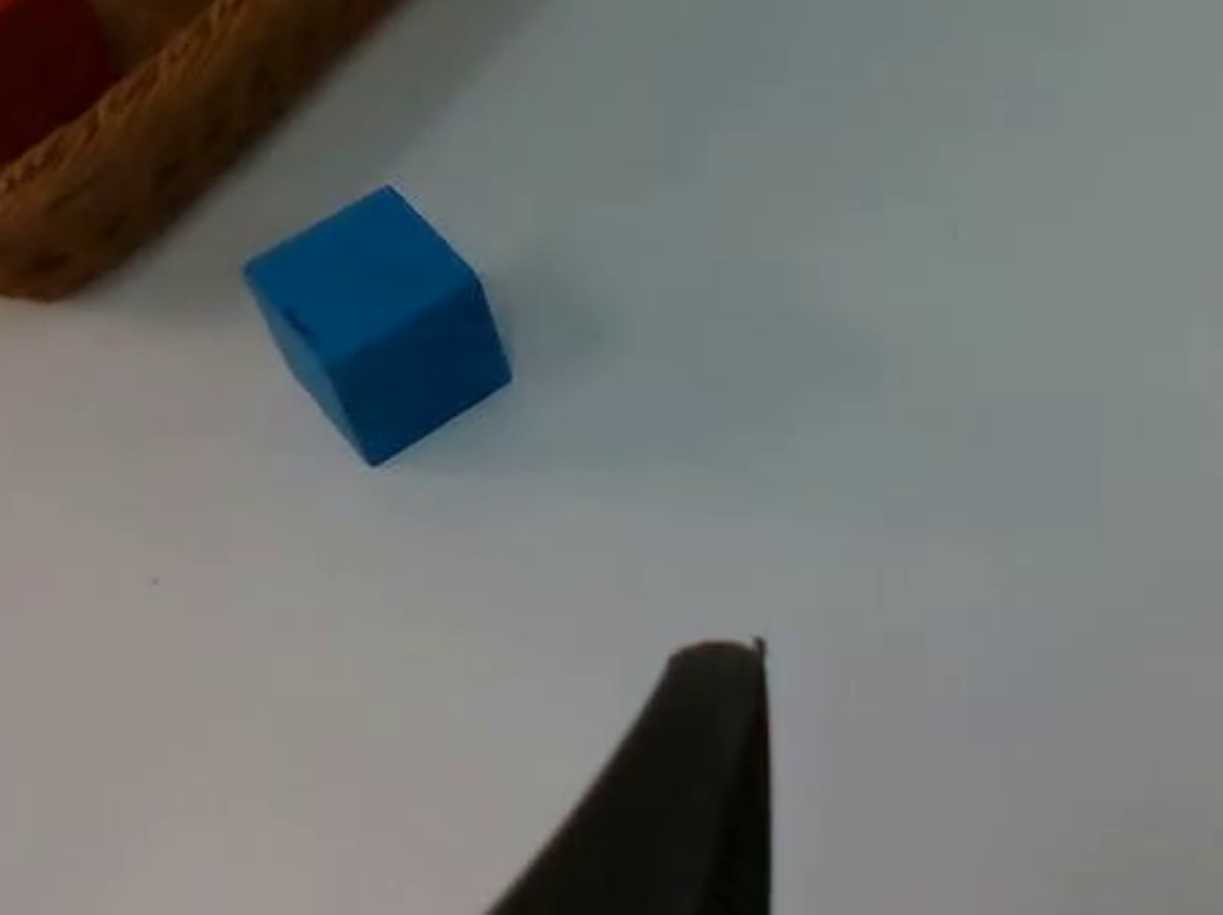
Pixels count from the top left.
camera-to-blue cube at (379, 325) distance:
18 in
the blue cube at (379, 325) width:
2 in
